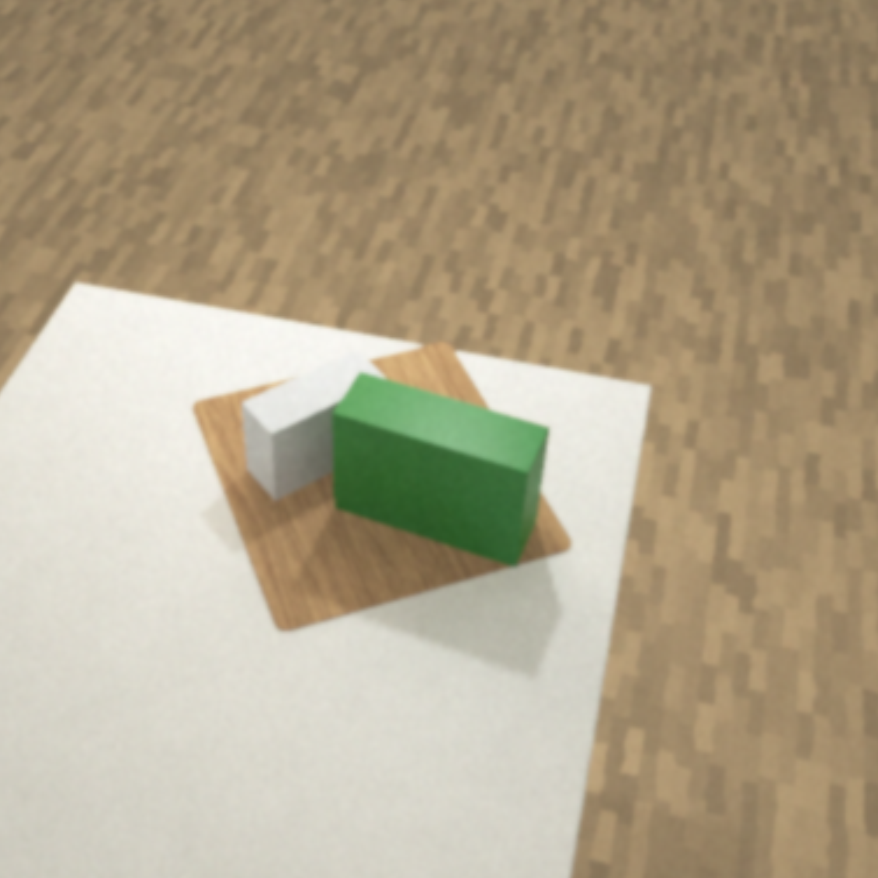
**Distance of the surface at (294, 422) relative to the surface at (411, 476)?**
roughly 116 millimeters

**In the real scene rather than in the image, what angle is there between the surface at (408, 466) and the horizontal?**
roughly 90°

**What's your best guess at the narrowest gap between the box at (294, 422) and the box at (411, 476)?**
roughly 8 millimeters

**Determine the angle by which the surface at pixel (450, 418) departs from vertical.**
roughly 90°

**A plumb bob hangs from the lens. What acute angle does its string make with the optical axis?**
roughly 45°

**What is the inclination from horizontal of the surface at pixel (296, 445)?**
roughly 90°

